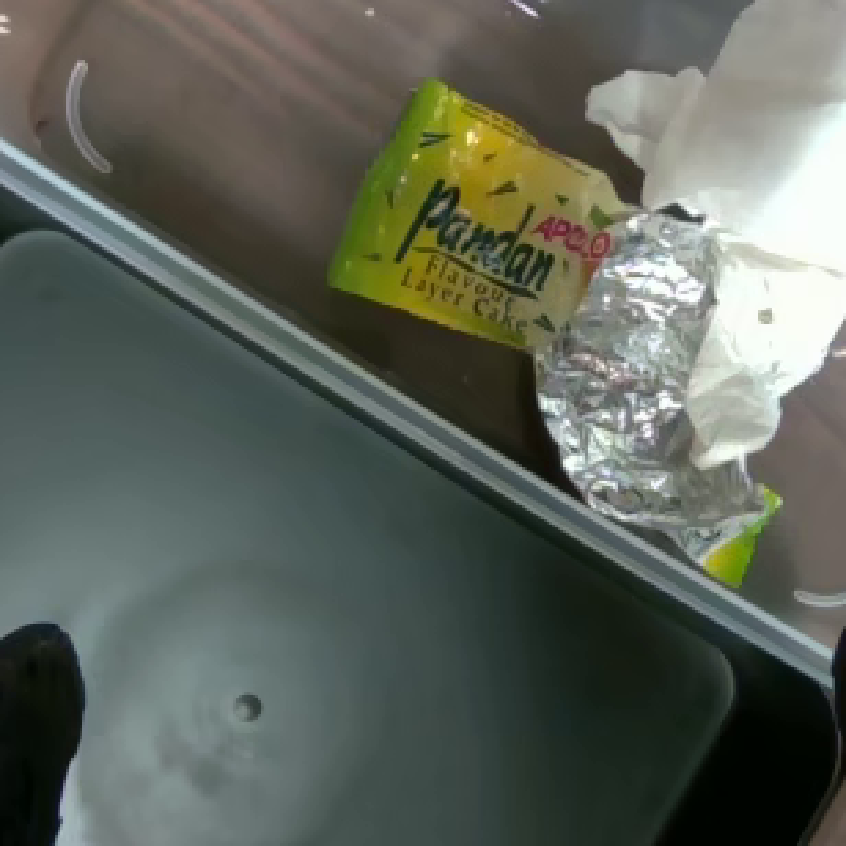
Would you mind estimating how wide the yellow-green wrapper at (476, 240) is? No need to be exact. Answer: 6 centimetres
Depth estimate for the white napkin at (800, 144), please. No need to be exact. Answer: 20 centimetres
